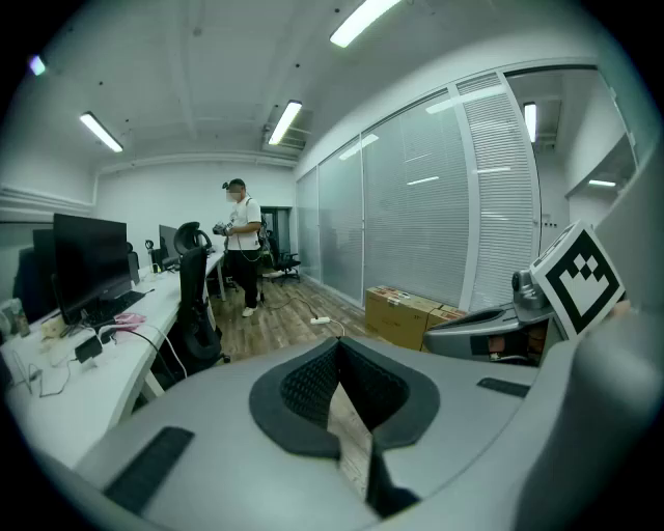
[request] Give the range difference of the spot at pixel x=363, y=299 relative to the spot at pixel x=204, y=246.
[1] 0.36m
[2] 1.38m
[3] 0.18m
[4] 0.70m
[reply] [2]
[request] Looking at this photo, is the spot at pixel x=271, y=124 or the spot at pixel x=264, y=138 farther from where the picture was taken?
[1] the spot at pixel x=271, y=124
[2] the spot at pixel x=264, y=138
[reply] [2]
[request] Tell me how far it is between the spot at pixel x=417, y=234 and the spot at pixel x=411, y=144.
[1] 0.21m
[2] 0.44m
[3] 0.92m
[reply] [3]
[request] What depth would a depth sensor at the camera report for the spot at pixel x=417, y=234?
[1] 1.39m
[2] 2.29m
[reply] [1]
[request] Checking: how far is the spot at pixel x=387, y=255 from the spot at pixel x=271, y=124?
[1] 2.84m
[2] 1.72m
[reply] [1]
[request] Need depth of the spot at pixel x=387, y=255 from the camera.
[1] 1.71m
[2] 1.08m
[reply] [1]
